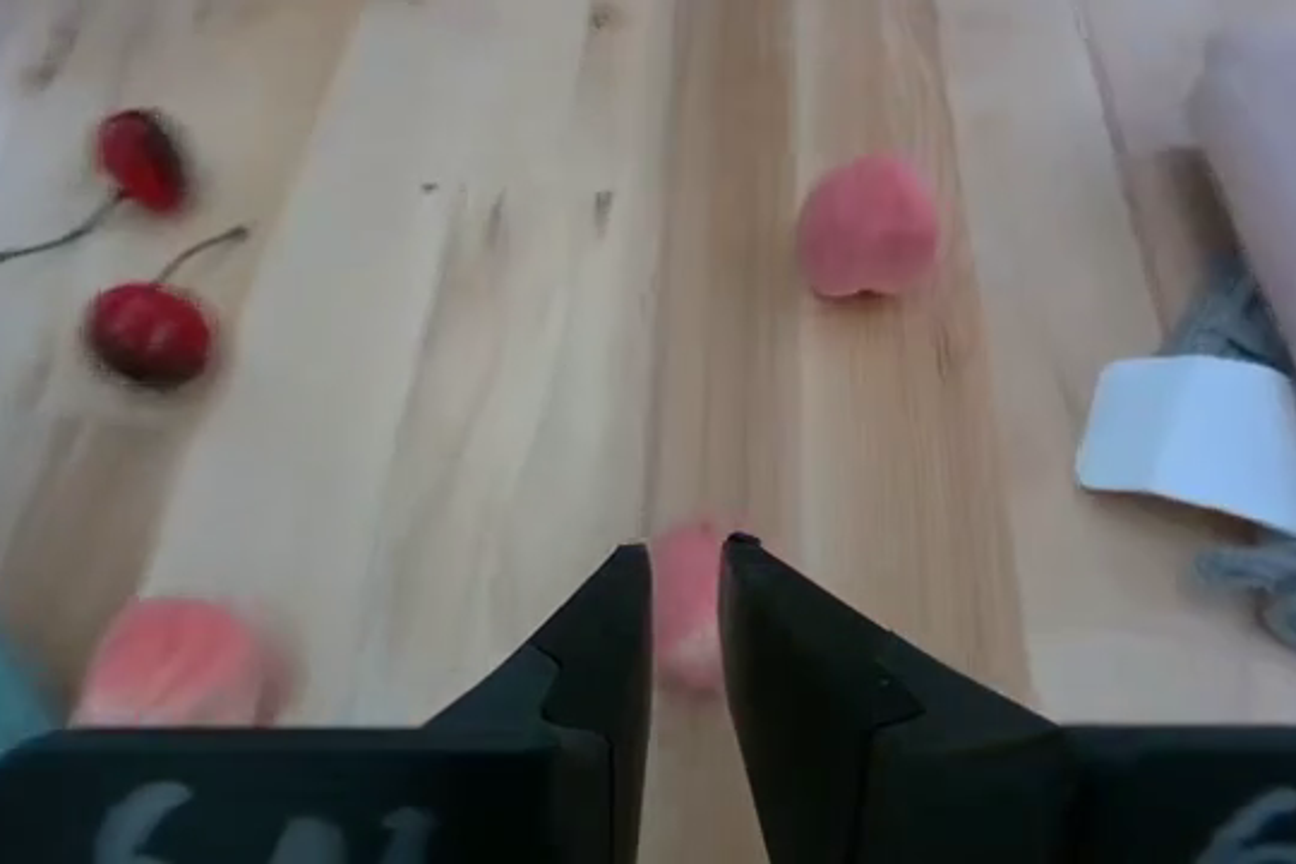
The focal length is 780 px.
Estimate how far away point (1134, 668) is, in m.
0.15
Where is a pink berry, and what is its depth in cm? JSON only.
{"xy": [682, 608], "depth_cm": 13.7}
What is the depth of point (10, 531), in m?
0.16
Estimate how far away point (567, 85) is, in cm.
22.0
